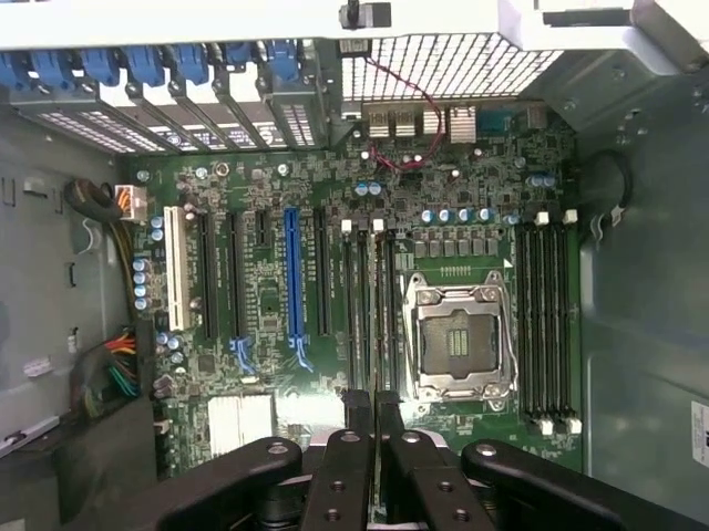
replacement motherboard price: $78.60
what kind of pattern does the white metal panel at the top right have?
a grid of holes
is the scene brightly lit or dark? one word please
bright
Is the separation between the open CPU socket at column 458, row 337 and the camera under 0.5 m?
Yes
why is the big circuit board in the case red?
it's actually green
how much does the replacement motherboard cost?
the replacement motherboard costs $78.60.
